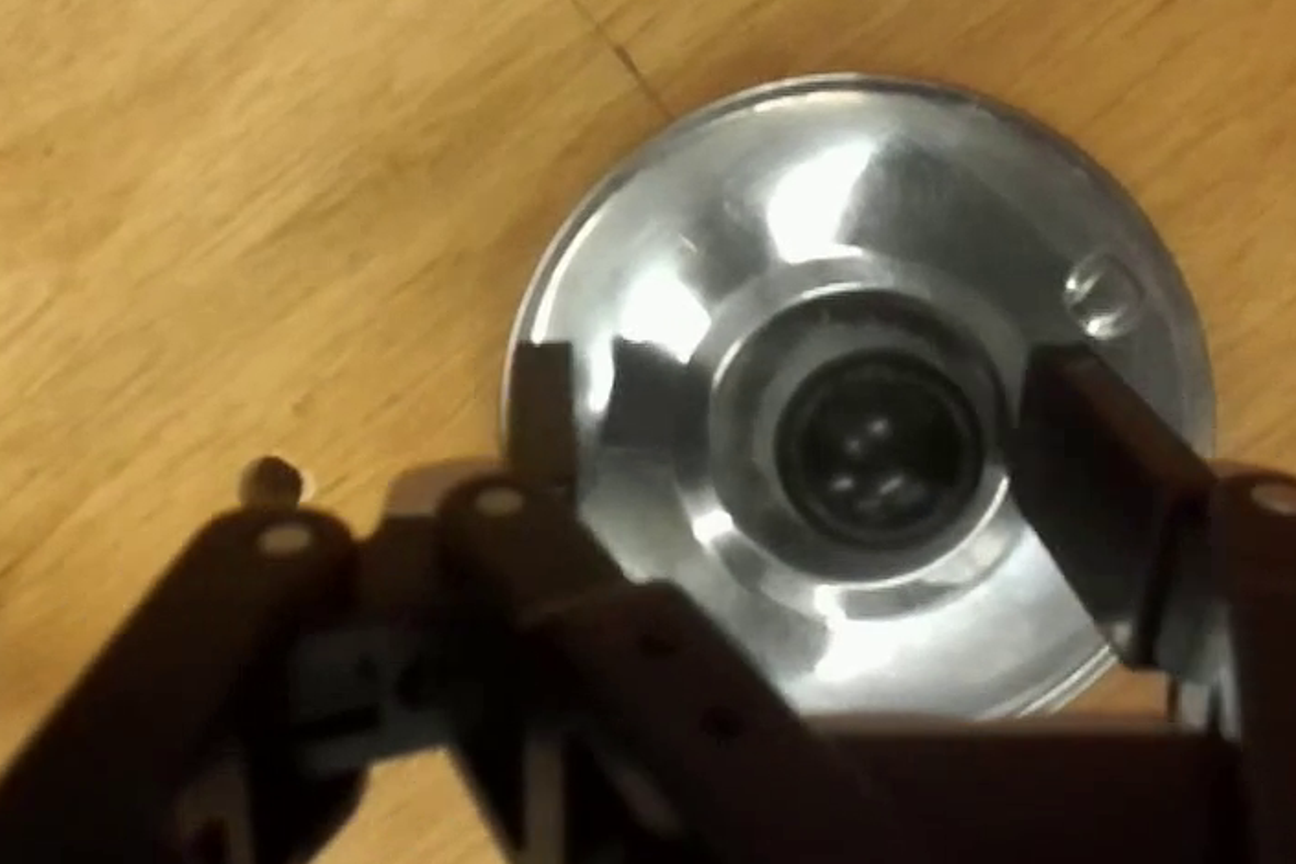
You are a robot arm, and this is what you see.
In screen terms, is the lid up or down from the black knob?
Up
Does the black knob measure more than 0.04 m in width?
No
